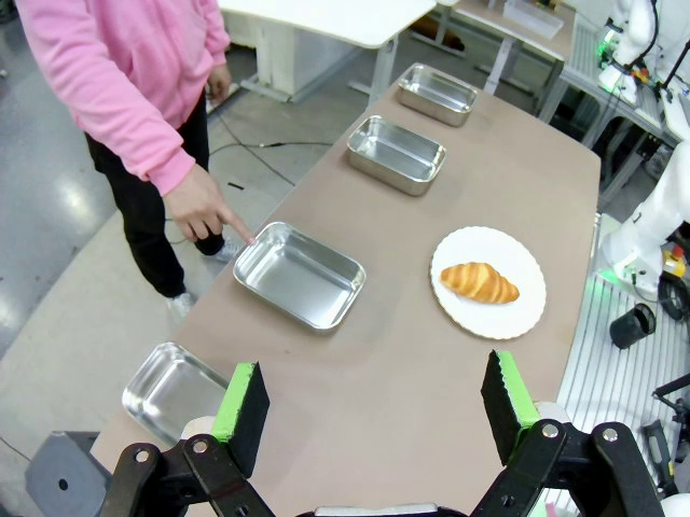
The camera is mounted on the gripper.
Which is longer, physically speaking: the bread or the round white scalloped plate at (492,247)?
The round white scalloped plate.
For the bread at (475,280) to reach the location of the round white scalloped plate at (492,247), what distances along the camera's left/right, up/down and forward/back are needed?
59 mm right, 59 mm up and 75 mm forward.
